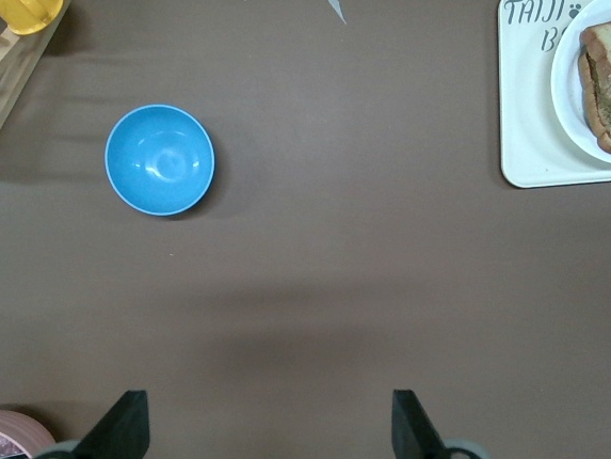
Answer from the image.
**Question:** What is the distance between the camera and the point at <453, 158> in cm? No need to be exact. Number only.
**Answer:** 57

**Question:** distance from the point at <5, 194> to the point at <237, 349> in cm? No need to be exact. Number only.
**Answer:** 38

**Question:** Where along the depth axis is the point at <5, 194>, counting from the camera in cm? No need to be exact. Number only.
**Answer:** 55

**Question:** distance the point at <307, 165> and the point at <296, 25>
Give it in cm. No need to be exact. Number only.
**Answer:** 18

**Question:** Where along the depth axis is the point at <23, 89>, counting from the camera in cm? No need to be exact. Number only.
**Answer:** 54

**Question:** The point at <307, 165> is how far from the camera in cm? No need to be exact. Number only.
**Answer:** 56

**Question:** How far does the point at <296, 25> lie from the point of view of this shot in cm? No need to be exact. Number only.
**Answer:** 55

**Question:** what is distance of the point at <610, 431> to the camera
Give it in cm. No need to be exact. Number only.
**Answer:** 61

